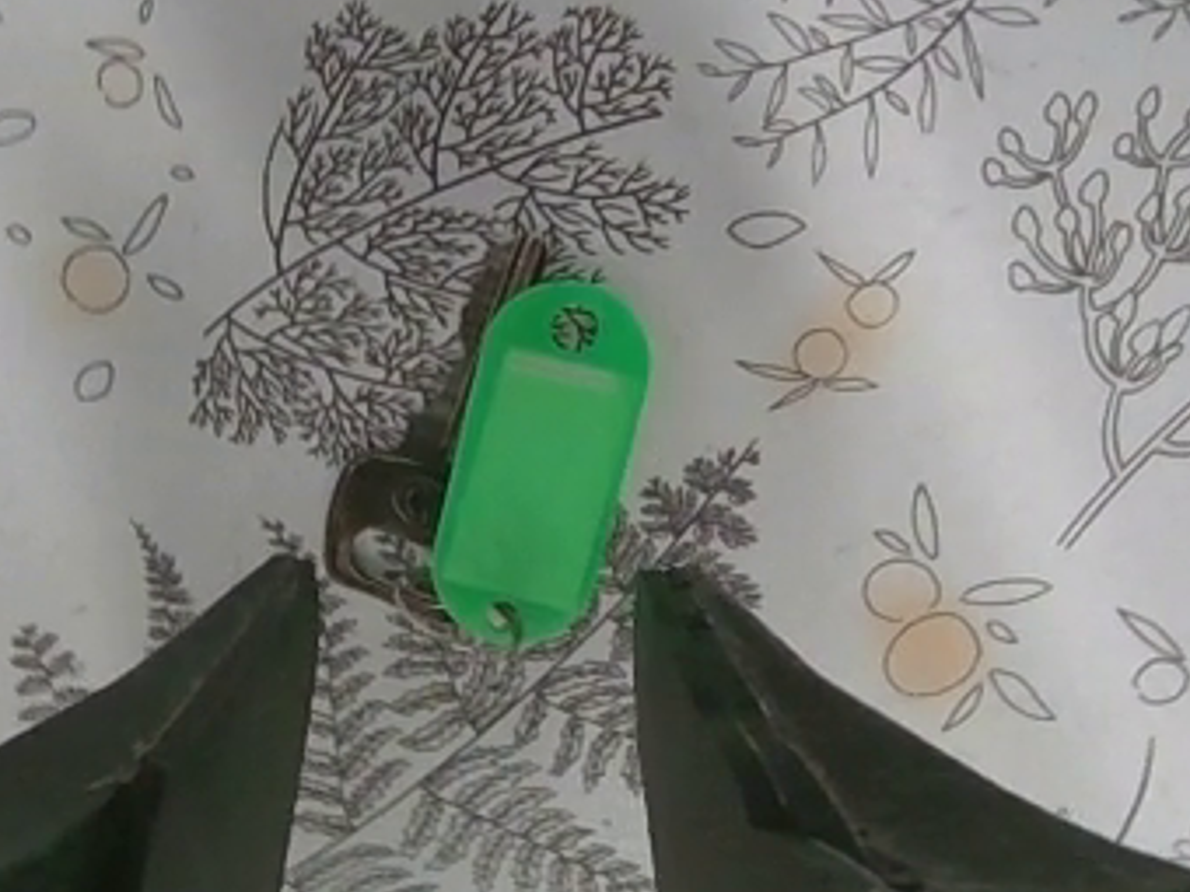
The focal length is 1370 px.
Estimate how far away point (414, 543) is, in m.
0.184
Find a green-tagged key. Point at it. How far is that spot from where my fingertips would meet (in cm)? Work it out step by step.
Where the fingertips would meet: at (467, 601), depth ≈ 14.9 cm
Green-tagged key: at (558, 386), depth ≈ 17.4 cm
Ahead = object depth − fingertip depth = 17.4 − 14.9 = 2.5 cm
Right of the fingertips ≈ 1.1 cm
Down from the fingertips ≈ -2.4 cm
Total distance = √(ahead² + right² + down²) = √(2.5² + 1.1² + (-2.4)²) = 3.6 cm
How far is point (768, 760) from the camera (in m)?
0.093
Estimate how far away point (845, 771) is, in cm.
8.9
